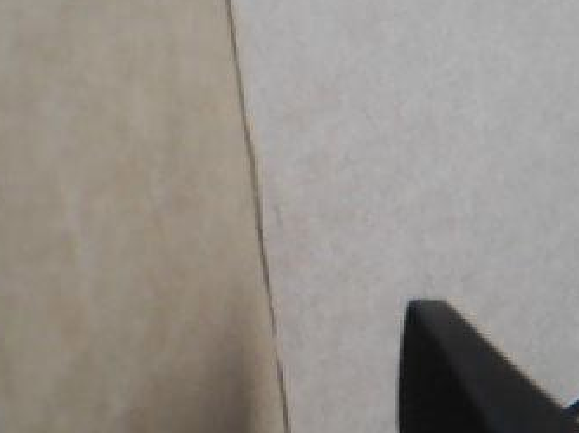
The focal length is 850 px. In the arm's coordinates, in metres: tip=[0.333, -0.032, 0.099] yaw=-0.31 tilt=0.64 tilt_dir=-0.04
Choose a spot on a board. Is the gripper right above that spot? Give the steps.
Board: at (481, 30)
Going straight down, the gripper lands at: (188, 325)
Error right in the picture: about 0.071 m
Error up in the picture: about 0.041 m
Picture right, in the arm's axes = (cos(yaw), sin(yaw)) = (cos(-0.31), sin(-0.31)) = (0.952, -0.305)
Picture up, in the arm's axes = (-sin(yaw), cos(yaw)) = (0.305, 0.952)
Move = error right * picture right + error up * picture up = 0.071 * (0.952, -0.305) + 0.041 * (0.305, 0.952) = (0.080, 0.017) m
Goal = tip + move = (0.333, -0.032) + (0.080, 0.017) = (0.413, -0.015) m
Length of the move = sqrt(0.080^2 + 0.017^2) = 0.082 m
Lined up (within 0.02 m)? 0.082 >= 0.02, so no
